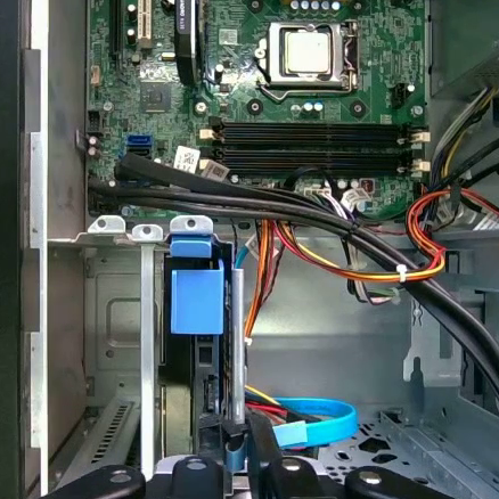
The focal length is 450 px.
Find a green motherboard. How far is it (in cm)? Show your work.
Position in the image: (138, 96)
Endpoints: (87, 78), (424, 78)
Span in pixels = 424 - 87 = 337 px
Actual span ≈ 24.6 cm
Distance = focal length · actual span / span in pixels = 450 · 24.6 / 337 = 32.8 cm
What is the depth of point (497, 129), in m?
0.336
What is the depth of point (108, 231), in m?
0.181
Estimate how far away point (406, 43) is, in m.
0.328
